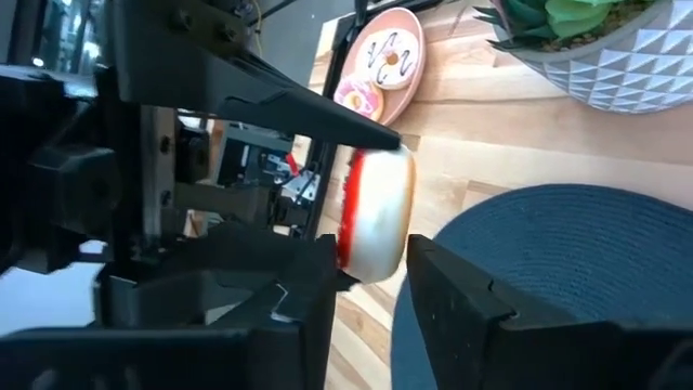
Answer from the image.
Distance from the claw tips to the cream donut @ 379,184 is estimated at 2.5 centimeters.
